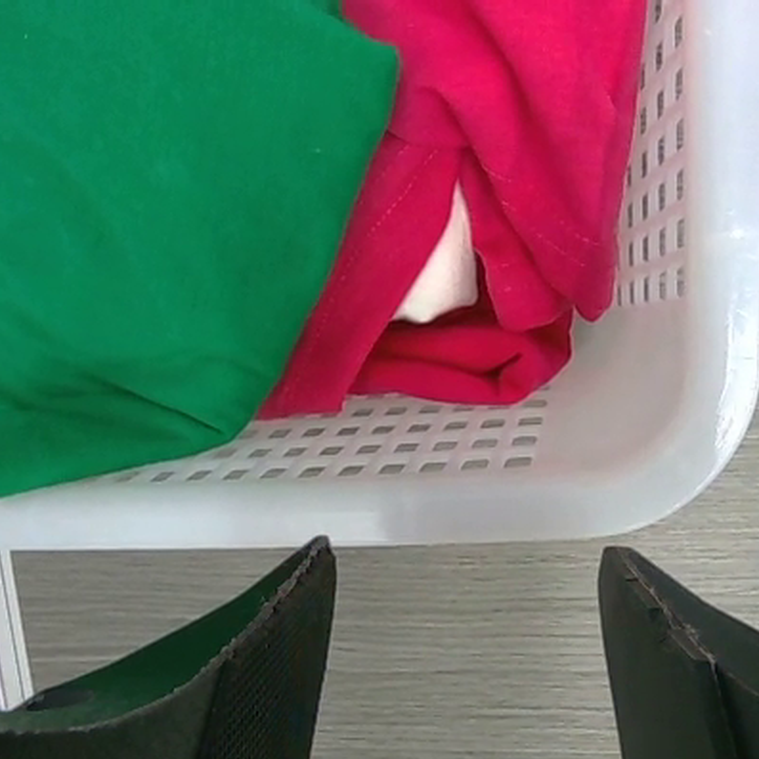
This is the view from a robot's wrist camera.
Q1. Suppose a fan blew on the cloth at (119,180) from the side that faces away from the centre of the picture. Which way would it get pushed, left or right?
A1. right

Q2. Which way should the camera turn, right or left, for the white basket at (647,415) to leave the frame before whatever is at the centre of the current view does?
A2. left

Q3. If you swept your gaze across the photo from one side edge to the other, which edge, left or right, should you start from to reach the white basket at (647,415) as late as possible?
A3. left

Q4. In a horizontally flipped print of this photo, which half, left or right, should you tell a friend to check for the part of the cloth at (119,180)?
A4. right

